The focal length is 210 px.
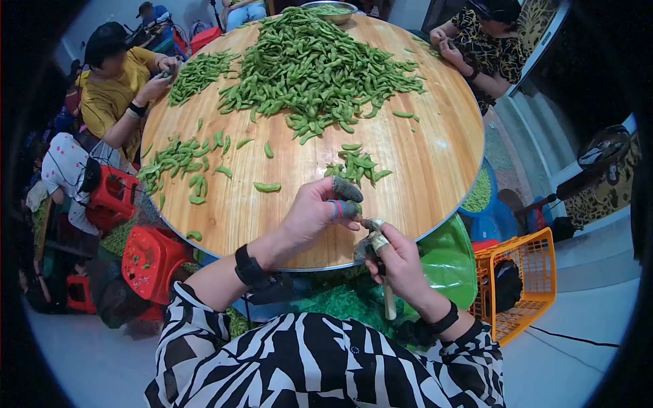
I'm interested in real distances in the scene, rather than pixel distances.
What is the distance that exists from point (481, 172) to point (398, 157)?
2.454 ft

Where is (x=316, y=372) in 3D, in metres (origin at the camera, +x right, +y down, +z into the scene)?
(-0.013, 0.168, 0.173)

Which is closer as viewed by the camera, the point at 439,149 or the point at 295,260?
the point at 295,260

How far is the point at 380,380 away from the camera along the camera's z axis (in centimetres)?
16.8

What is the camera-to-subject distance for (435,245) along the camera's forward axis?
1.633 ft

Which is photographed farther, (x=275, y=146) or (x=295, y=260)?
(x=275, y=146)

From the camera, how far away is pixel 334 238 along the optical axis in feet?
1.243

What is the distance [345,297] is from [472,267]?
0.329 m

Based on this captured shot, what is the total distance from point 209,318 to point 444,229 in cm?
53.4

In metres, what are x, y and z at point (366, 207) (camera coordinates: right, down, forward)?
(0.073, -0.011, 0.398)

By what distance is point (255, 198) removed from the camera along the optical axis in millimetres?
391

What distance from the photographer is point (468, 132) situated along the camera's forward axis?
453mm

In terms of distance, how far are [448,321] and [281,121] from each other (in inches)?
20.27

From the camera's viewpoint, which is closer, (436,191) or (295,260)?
(295,260)

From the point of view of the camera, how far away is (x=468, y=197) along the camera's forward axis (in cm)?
79.9

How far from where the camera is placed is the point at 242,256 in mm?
260

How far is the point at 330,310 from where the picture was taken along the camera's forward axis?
1.069ft

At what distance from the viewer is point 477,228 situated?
1062 mm

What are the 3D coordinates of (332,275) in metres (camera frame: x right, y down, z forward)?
(0.010, 0.158, 0.514)

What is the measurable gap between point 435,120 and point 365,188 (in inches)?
11.41

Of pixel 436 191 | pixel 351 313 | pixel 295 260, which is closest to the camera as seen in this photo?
pixel 351 313

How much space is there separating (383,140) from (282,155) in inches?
8.85

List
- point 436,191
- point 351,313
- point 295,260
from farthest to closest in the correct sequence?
point 436,191 → point 295,260 → point 351,313
